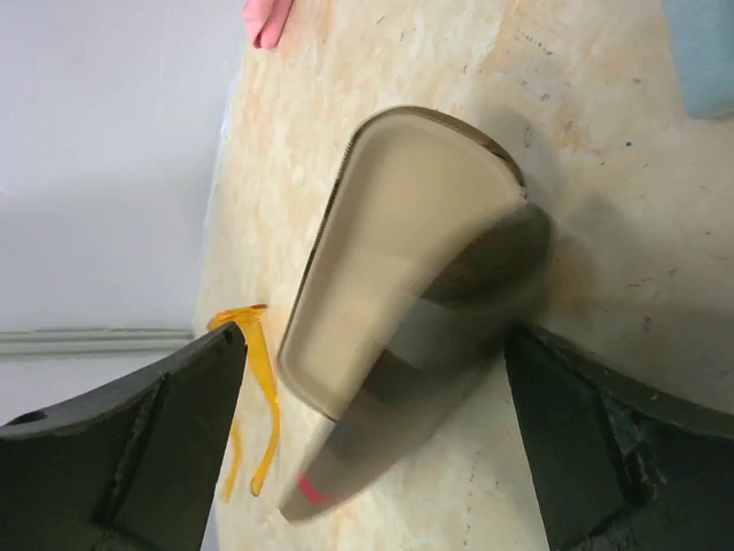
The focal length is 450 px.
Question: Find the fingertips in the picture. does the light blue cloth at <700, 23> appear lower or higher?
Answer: higher

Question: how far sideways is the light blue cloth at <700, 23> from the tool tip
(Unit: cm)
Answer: 6.4 to the right

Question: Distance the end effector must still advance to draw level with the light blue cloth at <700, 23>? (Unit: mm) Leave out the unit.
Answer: 14

